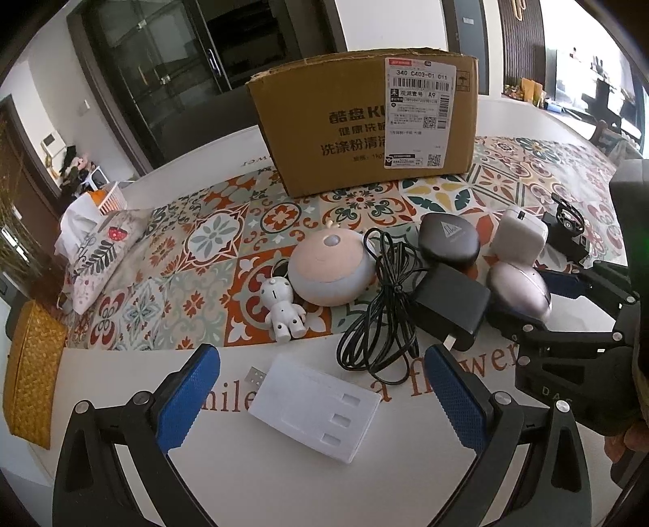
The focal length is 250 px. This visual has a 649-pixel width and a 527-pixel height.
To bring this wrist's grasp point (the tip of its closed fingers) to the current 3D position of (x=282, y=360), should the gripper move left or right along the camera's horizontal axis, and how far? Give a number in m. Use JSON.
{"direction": "left", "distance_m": 0.026}

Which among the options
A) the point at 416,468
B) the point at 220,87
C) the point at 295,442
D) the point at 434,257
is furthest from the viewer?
the point at 220,87

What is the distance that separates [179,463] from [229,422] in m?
0.069

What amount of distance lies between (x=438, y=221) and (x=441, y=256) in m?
0.033

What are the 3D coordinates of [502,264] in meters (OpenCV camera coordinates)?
(0.141, -0.009, 0.157)

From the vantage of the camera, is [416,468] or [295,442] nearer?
[416,468]

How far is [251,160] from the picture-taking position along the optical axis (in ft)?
1.328

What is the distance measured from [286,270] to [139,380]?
194mm

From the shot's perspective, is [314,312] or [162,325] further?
[162,325]

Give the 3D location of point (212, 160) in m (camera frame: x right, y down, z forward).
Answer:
(-0.239, -0.251, 0.466)

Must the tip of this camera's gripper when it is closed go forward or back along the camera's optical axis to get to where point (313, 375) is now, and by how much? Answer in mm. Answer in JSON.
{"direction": "forward", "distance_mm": 19}

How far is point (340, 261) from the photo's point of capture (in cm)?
18.0

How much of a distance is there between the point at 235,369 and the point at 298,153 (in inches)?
8.43

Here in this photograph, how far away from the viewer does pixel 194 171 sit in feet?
1.512

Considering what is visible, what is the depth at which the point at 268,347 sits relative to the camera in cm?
18.6

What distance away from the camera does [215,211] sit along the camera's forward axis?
32.0cm

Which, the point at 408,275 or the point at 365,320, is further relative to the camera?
the point at 408,275

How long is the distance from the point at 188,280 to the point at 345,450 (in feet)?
0.768

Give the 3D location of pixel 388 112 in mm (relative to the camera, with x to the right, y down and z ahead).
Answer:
(65, -159, 199)

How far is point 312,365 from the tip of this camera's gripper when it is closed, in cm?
5.0

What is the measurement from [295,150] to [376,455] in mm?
273

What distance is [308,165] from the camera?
249mm

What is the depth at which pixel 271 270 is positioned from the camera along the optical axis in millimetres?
228

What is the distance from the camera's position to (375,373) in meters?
0.157

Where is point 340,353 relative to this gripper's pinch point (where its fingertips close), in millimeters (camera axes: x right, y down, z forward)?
(13, 19, 36)

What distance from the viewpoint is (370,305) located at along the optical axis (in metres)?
0.164

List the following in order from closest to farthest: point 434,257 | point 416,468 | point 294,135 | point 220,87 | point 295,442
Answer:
point 416,468
point 295,442
point 434,257
point 294,135
point 220,87
